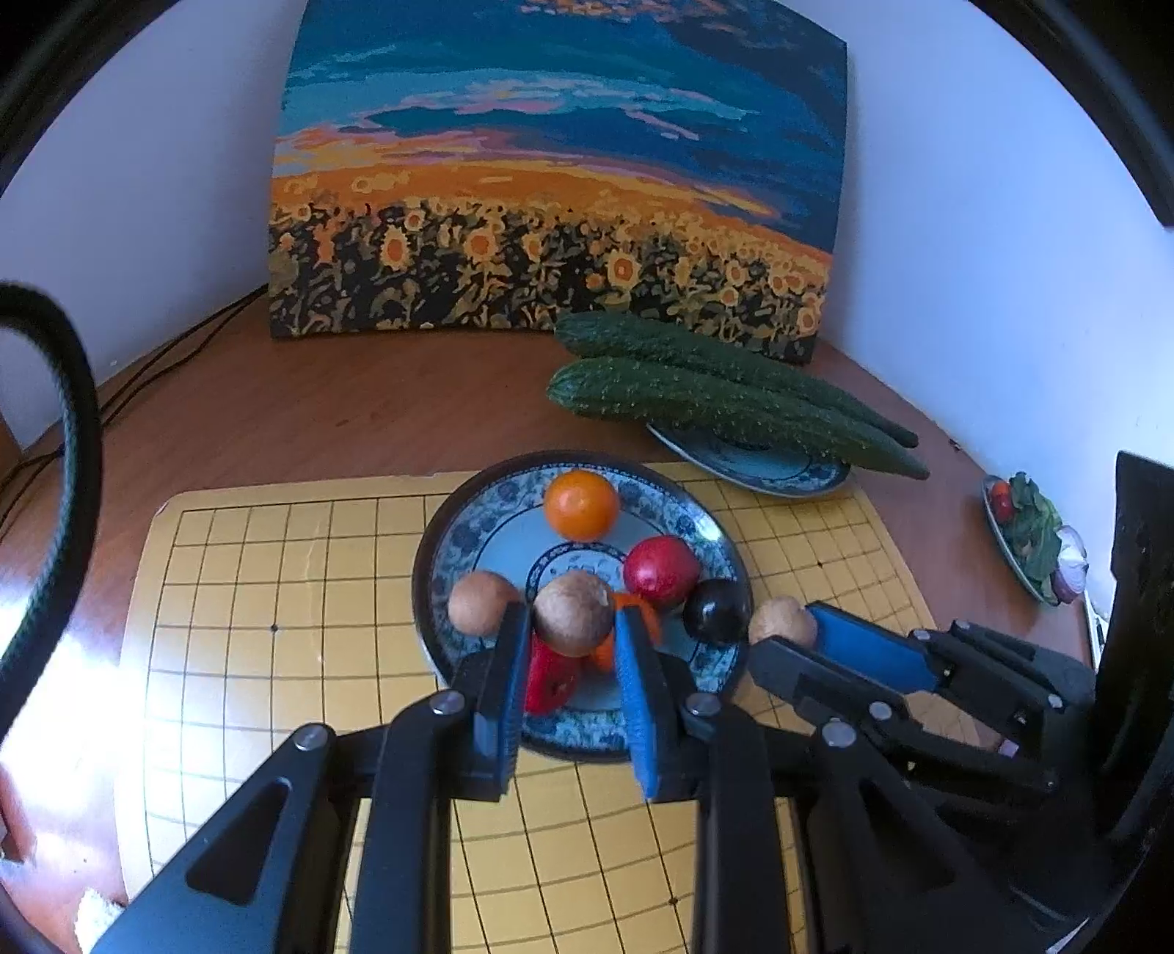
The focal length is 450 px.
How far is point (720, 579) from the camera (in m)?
0.180
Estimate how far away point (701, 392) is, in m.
0.226
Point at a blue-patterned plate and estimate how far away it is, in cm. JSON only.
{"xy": [491, 525], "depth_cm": 20.5}
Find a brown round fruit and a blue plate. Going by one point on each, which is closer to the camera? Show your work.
Brown round fruit: at (572, 607), depth ≈ 11.5 cm
Blue plate: at (776, 472), depth ≈ 26.5 cm
Depths: 11.5 < 26.5
Closer to the camera: brown round fruit
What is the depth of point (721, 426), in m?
0.234
